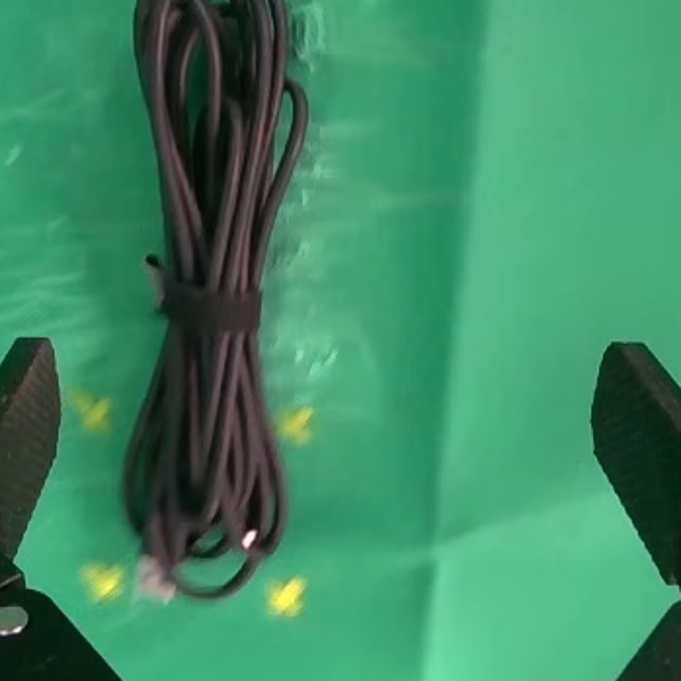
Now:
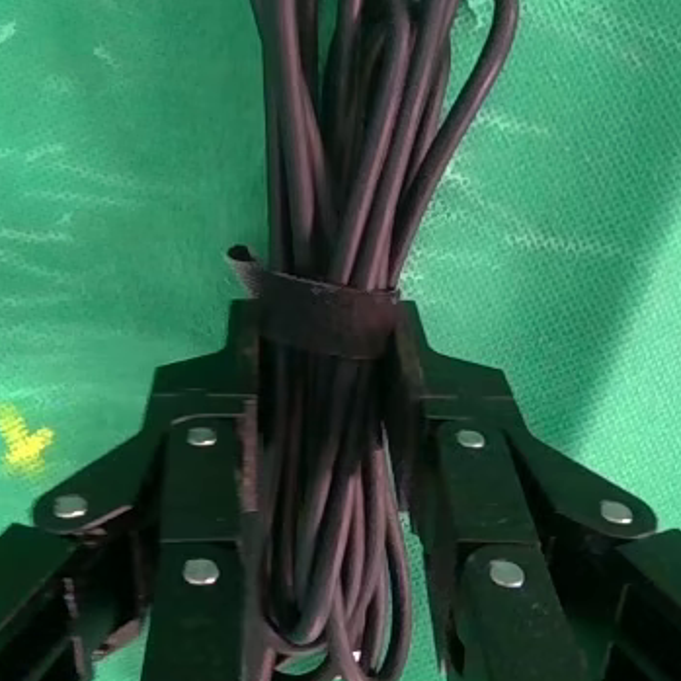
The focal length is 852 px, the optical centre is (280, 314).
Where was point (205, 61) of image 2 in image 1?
[141, 140]
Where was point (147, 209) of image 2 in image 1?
[129, 243]
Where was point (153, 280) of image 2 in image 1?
[144, 287]
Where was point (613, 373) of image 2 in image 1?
[472, 278]
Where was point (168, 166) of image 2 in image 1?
[135, 212]
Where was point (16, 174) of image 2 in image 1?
[42, 240]
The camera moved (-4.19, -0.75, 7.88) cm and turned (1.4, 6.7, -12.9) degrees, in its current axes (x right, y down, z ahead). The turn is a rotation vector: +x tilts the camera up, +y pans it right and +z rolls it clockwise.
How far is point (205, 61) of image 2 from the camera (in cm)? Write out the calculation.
Match in image 1: (141, 140)
Lens distortion: small
Without the rotation = (141, 140) rotated by (-1.4, -6.7, 12.9) degrees = (79, 119)
Disparity in x = 79 − 205 = -126 px
Pixels from centre = 79 − 280 = -201 px
Depth = (focal length × move right − pixels from centre × move ahead) / disparity = (852 × (-4.19) − (-201) × 7.88) / (-126) = (-3569.88 − (-1583.88)) / (-126) = -1986 / (-126) = 15.8 cm
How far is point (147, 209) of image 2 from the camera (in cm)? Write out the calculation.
Match in image 1: (129, 243)
Lens distortion: small
Without the rotation = (129, 243) rotated by (-1.4, -6.7, 12.9) degrees = (43, 218)
Disparity in x = 43 − 147 = -104 px
Pixels from centre = 43 − 280 = -237 px
Depth = (focal length × move right − pixels from centre × move ahead) / disparity = (852 × (-4.19) − (-237) × 7.88) / (-104) = (-3569.88 − (-1867.56)) / (-104) = -1702.32 / (-104) = 16.4 cm
